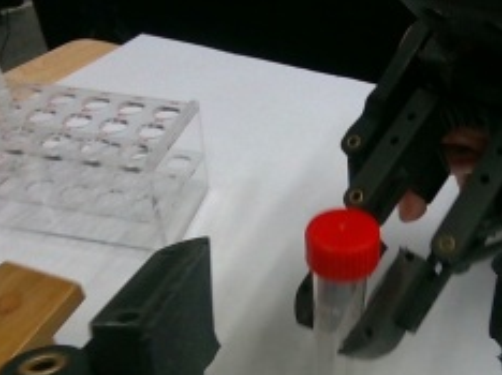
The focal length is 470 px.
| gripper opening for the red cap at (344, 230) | 19 millimeters. |
